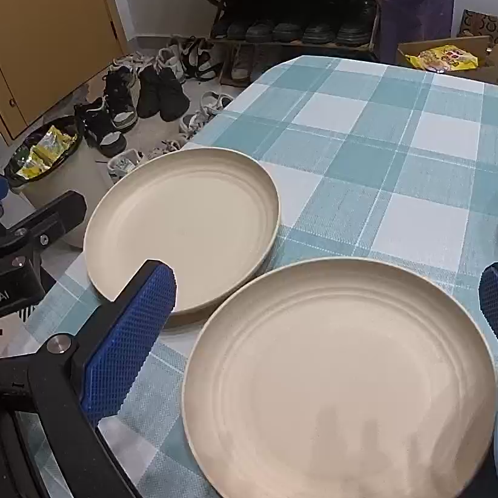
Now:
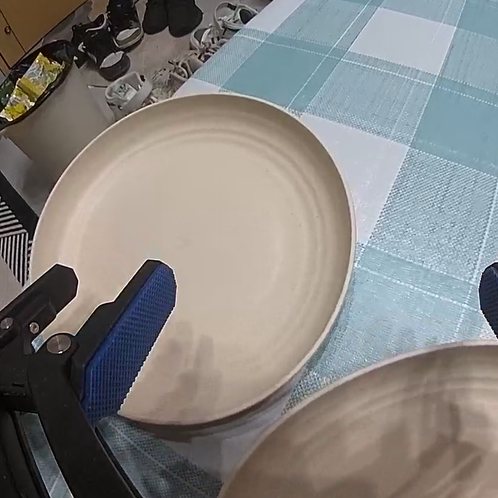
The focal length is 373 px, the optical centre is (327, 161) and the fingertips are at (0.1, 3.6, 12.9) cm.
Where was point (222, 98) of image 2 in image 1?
[210, 151]
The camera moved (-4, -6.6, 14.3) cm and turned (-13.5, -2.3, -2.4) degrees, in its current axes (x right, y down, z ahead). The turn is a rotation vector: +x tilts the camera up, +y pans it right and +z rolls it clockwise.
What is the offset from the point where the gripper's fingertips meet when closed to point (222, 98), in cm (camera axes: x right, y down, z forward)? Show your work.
Match in image 1: (210, 151)
Lens distortion: small
With the camera's turn undone = (210, 151) rotated by (13.5, 2.3, 2.4) degrees = (225, 57)
Parallax in y = 57 - 98 = -41 px
Pixels from centre = 57 - 161 = -104 px
Depth = (focal length * move down - pixels from centre * move ahead) / parallax = (373 * (-6.6) - (-104) * 14.3) / (-41) = (-2461.8 - (-1487.2)) / (-41) = -974.6 / (-41) = 23.8 cm
Right of the camera ≈ -7.0 cm
Down from the camera ≈ -4.2 cm
Offset = (right, down, depth) - fingertips = (-7.0, -4.2, 23.8) - (0.1, 3.6, 12.9) = (-7.1, -7.8, 10.9) cm
Between the fingers? no
